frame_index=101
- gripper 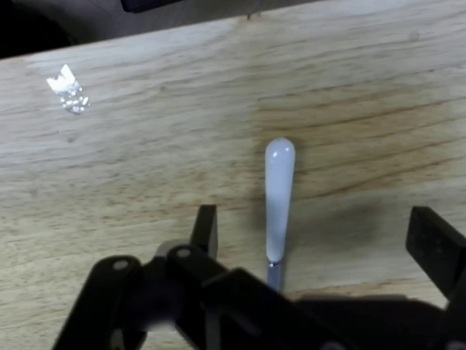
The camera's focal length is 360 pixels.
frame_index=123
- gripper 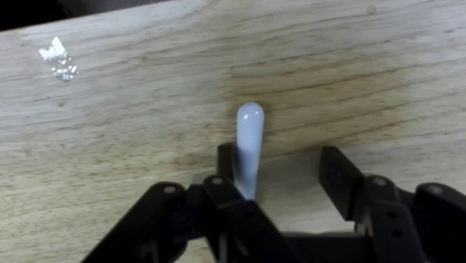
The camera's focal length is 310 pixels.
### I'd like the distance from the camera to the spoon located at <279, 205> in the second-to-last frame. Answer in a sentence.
The depth of the spoon located at <279, 205> in the second-to-last frame is 17.0 cm.

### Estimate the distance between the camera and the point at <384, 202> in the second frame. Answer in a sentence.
The estimated depth of the point at <384, 202> in the second frame from the camera is 10.5 cm.

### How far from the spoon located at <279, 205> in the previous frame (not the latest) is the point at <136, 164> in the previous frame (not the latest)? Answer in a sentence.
The actual distance between the point at <136, 164> in the previous frame (not the latest) and the spoon located at <279, 205> in the previous frame (not the latest) is close to 7.2 cm.

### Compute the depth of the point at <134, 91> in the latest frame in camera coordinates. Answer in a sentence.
The camera sees the point at <134, 91> in the latest frame at a depth of 16.0 cm.

